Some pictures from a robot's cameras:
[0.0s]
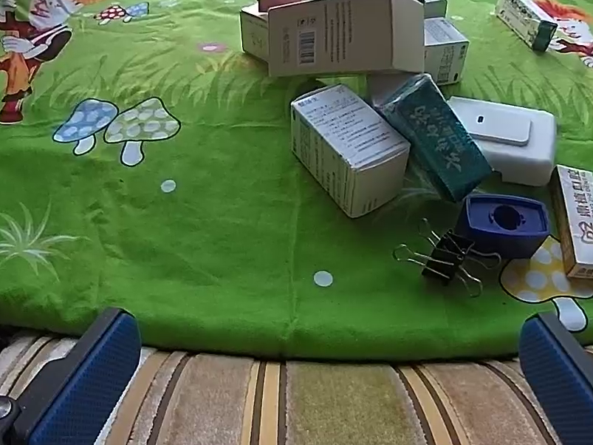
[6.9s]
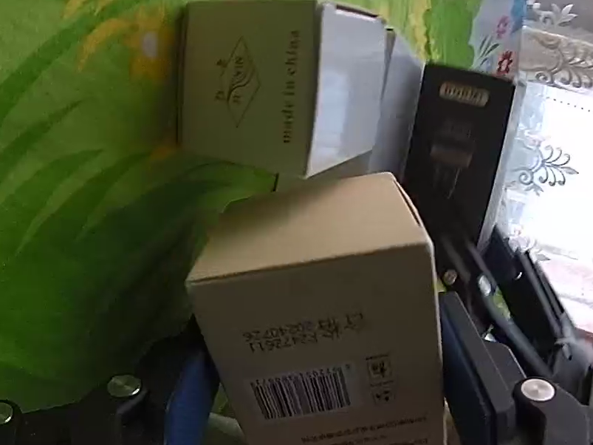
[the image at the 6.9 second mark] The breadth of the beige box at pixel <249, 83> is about 5.6 centimeters.
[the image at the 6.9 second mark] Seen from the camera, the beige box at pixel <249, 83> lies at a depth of 10.3 centimeters.
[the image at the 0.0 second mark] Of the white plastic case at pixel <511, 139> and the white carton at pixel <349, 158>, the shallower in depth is the white carton.
